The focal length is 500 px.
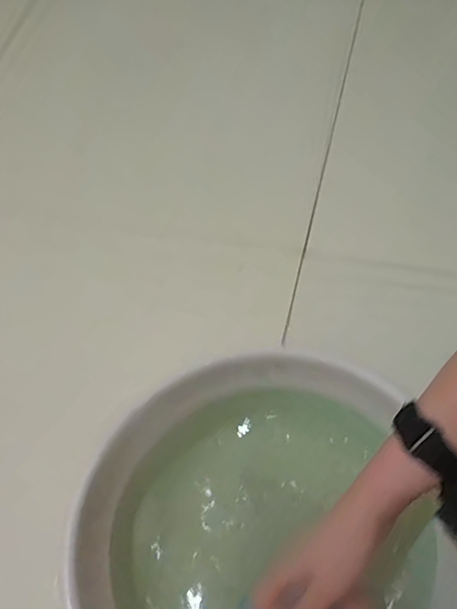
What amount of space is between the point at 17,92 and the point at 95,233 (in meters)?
0.247

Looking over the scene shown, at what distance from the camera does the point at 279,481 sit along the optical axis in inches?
19.42

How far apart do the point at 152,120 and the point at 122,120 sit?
5.0cm

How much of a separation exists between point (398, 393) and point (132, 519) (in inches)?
11.45

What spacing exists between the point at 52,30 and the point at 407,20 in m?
0.671

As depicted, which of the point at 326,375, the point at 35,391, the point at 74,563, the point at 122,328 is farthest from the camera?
the point at 122,328

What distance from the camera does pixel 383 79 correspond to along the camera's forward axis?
3.494ft

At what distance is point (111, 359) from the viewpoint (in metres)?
0.762

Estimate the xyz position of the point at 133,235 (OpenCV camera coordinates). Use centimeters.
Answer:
(-14.8, -10.3, 85.6)

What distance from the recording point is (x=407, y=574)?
440 millimetres

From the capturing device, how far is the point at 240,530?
466mm

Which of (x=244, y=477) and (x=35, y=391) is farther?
(x=35, y=391)

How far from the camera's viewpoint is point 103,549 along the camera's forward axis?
424 millimetres

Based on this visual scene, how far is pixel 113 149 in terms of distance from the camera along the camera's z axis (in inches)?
34.34

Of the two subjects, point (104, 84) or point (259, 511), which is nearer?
point (259, 511)

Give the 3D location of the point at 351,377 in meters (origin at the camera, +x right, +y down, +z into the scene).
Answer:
(0.115, 0.069, 0.453)

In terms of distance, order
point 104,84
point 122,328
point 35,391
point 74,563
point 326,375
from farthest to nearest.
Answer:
1. point 104,84
2. point 122,328
3. point 35,391
4. point 326,375
5. point 74,563

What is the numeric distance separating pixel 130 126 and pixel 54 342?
1.225 ft

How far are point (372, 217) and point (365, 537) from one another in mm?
819

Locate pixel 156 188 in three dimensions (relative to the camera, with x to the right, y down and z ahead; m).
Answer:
(-0.112, -0.179, 0.872)

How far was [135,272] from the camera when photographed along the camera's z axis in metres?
0.838

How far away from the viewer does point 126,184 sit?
2.842 feet

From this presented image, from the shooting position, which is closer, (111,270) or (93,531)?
(93,531)
